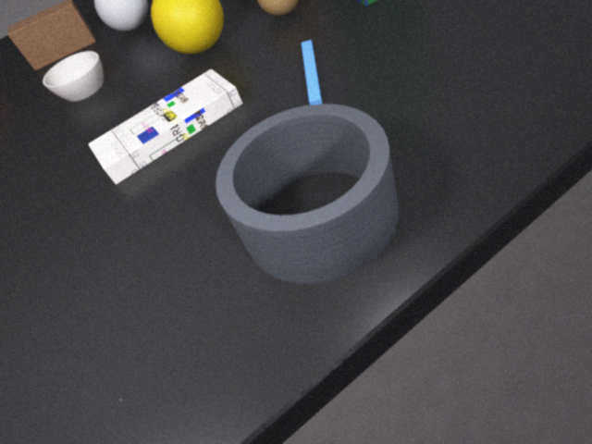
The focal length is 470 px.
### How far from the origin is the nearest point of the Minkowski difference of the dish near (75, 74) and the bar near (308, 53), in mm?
204

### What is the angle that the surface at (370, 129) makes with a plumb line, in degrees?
89

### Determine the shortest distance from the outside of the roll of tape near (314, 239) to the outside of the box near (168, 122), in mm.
99

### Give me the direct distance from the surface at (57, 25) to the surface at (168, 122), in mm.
271

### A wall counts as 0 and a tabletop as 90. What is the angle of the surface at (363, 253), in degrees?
0

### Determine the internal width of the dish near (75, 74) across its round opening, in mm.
56

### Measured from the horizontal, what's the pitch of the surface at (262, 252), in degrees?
90

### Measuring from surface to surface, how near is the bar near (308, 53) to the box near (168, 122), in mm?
56

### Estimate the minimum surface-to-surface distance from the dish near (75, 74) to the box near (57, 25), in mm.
70

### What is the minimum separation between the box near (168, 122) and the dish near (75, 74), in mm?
105

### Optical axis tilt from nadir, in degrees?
43

